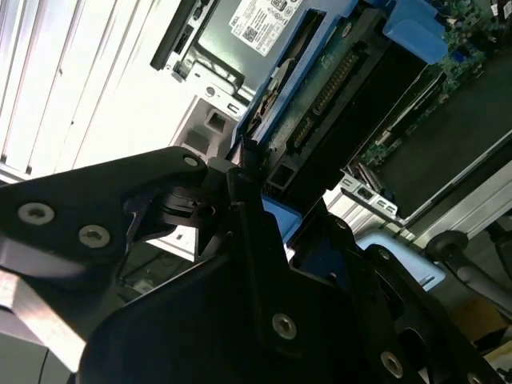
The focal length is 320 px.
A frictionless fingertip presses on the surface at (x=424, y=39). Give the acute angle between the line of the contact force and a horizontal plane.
83 degrees.
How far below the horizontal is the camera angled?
56 degrees.
